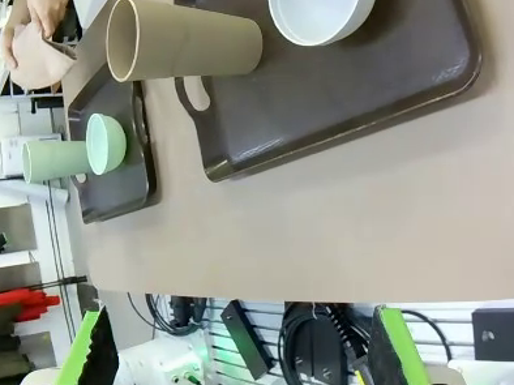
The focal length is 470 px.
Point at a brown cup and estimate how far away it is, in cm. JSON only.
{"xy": [155, 41], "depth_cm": 43.6}
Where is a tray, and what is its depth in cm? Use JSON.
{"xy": [312, 97], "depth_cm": 47.8}
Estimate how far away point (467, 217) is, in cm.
35.2
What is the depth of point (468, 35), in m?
0.326
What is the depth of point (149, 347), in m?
1.017
